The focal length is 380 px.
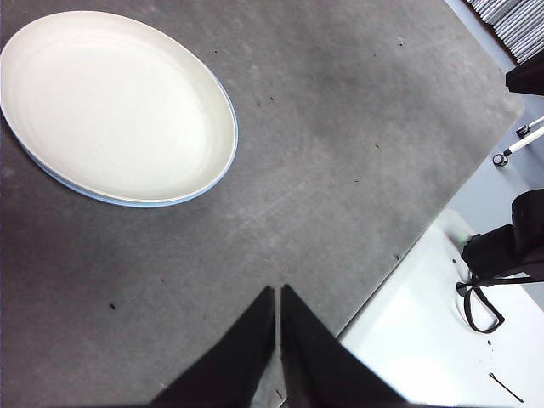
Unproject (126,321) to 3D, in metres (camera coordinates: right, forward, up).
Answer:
(-0.120, 0.305, -0.092)

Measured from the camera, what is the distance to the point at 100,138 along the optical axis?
0.352 metres

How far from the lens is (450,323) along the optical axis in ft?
1.545

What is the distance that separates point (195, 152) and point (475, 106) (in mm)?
582

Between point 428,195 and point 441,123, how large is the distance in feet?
0.546

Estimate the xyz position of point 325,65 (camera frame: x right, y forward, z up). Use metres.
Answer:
(0.068, 0.561, 0.201)

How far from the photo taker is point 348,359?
80mm

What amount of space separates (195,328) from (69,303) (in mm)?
99

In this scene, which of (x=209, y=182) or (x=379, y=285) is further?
(x=379, y=285)

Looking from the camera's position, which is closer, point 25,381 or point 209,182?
point 25,381

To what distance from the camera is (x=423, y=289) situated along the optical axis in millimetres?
473

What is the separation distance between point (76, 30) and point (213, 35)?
16.2 cm

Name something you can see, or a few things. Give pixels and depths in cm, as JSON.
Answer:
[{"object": "white plate", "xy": [115, 106], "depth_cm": 37.1}, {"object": "blue plate", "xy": [223, 170], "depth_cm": 37.9}]

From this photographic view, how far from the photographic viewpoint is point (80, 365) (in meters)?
0.279

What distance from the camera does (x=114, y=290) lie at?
310 mm

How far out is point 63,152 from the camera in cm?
33.1

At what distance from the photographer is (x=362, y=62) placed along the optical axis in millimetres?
611

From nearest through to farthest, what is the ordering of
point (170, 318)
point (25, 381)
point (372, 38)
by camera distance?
point (25, 381) < point (170, 318) < point (372, 38)
